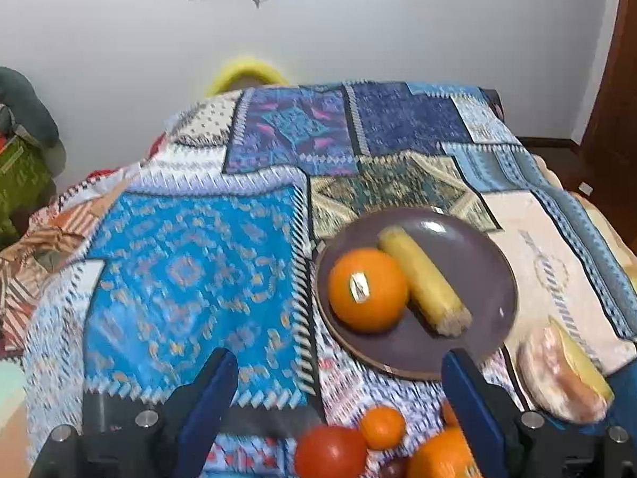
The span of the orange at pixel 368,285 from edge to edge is 6.4 centimetres.
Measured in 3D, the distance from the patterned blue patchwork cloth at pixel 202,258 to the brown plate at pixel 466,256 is 27.0 centimetres.
